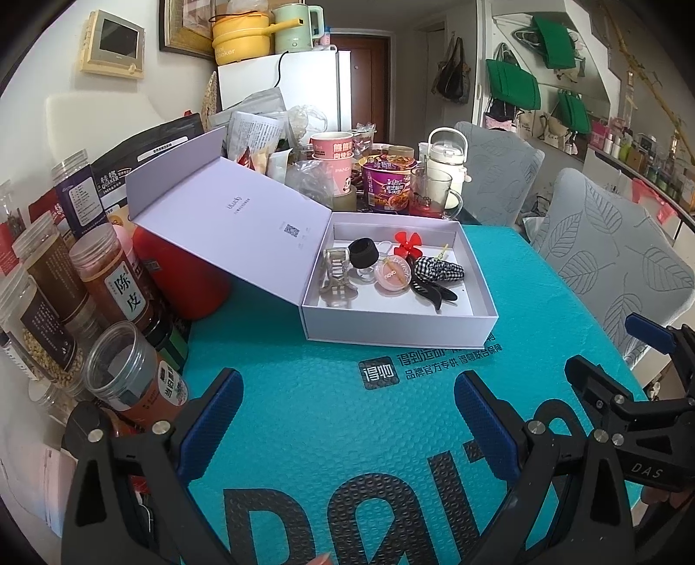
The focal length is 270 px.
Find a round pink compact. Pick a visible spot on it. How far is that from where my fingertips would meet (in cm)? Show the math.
Where the fingertips would meet: pixel (345, 363), depth ≈ 13.1 cm
Round pink compact: pixel (392, 271), depth ≈ 37.0 cm
Forward = object depth − fingertip depth = 37.0 − 13.1 = 23.9 cm
Right of the fingertips ≈ 6.4 cm
Down from the fingertips ≈ -6.6 cm
Distance = √(forward² + right² + down²) = √(23.9² + 6.4² + (-6.6)²) = 25.6 cm
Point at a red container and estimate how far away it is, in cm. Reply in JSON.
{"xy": [194, 285], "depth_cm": 30.9}
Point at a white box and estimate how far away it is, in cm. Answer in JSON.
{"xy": [208, 204], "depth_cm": 29.3}
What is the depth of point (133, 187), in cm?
19.8
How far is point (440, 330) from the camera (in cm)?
28.5
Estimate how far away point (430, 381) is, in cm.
27.2
